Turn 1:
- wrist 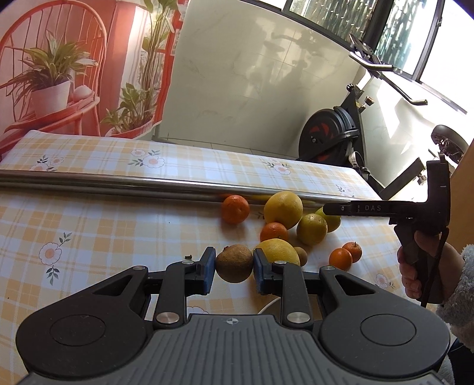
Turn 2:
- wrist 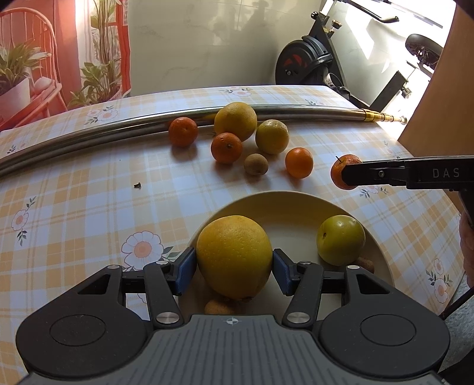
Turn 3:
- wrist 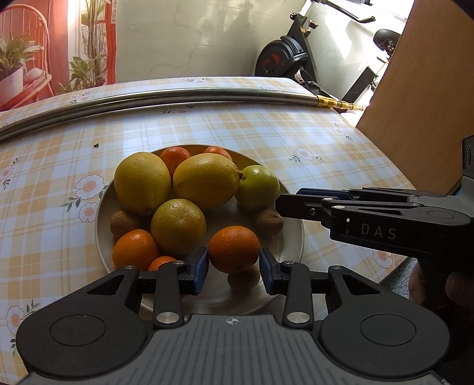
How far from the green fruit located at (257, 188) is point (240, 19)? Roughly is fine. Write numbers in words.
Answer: One hundred fifty-one centimetres.
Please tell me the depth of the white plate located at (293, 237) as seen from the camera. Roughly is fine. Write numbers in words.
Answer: Twenty-one centimetres.
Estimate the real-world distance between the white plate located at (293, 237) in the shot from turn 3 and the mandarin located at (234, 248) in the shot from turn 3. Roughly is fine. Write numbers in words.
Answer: Nine centimetres.
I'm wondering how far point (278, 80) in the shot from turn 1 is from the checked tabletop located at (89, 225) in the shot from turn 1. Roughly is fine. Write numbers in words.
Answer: One hundred forty-one centimetres.
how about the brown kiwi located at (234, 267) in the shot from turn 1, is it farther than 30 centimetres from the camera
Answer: No.
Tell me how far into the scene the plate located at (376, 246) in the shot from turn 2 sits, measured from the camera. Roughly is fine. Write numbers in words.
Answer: Nineteen centimetres.
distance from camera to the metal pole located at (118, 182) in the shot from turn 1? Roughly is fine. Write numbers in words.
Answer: Twenty-seven centimetres.
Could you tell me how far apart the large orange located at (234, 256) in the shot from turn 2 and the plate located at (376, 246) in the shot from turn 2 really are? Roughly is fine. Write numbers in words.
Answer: Sixteen centimetres.
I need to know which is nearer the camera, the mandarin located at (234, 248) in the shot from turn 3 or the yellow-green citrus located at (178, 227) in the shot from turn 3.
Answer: The mandarin.
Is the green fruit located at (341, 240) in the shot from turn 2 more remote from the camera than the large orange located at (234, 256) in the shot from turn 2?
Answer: Yes.
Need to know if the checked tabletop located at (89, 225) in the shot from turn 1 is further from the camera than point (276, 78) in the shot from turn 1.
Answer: No.
